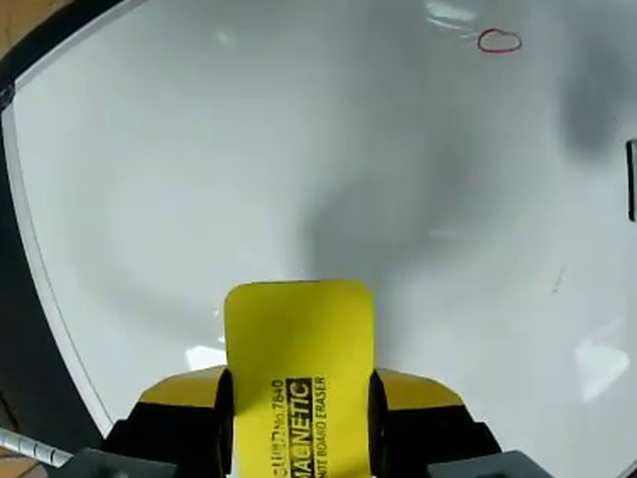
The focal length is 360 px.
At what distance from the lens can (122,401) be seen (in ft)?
0.676

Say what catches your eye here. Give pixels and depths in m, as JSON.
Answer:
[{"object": "whiteboard", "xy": [257, 127], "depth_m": 0.201}, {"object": "eraser", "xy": [299, 387], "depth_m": 0.103}]

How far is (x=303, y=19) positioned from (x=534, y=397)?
0.987 feet

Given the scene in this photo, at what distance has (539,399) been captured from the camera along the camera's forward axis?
0.199 meters

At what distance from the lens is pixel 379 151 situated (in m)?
0.199

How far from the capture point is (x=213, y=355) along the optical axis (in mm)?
203

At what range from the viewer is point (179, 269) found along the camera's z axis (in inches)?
8.00

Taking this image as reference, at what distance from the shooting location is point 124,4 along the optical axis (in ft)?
0.663

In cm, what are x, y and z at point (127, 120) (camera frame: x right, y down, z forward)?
(-12.6, -7.7, 20.3)

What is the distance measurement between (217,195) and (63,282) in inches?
5.32

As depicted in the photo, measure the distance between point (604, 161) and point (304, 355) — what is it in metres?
0.249

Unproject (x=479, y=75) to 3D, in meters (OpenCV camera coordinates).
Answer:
(0.105, -0.104, 0.196)

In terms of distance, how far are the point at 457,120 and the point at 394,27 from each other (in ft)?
0.239

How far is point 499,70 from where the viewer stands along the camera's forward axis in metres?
0.196

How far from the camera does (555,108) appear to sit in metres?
0.195
